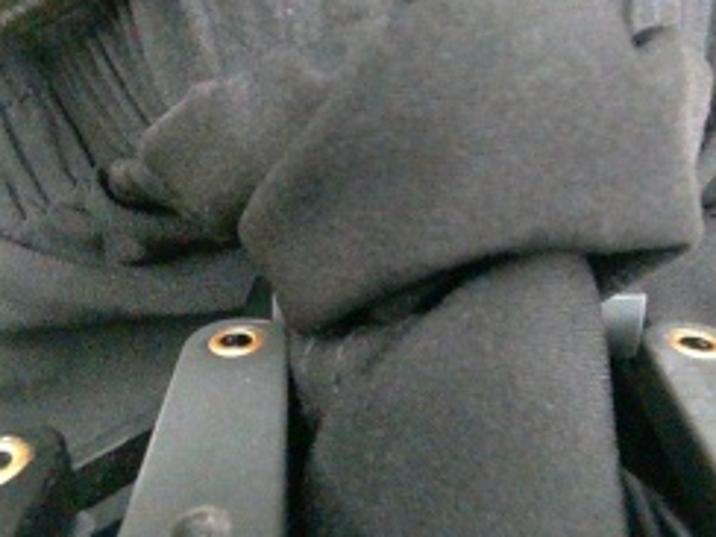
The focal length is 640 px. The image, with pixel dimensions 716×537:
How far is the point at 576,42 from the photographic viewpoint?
0.070 meters

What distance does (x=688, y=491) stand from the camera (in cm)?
6.2

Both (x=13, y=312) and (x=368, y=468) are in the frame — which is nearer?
(x=368, y=468)

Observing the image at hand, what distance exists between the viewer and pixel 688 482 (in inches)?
2.45

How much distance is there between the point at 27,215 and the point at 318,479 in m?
0.070

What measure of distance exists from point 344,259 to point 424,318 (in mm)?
12

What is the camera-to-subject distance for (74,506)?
6.7 cm

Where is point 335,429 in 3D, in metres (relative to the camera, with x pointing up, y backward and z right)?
(-0.017, -0.069, -0.002)

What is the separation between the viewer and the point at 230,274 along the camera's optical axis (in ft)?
0.333

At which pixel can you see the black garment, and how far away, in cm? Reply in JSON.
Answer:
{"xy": [500, 127], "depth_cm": 7.0}

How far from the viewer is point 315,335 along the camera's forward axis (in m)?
0.080

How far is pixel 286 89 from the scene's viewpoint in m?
0.080

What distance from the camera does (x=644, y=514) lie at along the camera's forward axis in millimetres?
66

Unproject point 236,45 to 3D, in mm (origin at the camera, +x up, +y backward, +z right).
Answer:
(30, -87, -17)

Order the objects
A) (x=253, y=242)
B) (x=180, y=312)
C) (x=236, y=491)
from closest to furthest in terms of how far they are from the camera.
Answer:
1. (x=236, y=491)
2. (x=253, y=242)
3. (x=180, y=312)

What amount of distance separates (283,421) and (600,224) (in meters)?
0.040

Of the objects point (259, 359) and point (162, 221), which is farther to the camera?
point (162, 221)
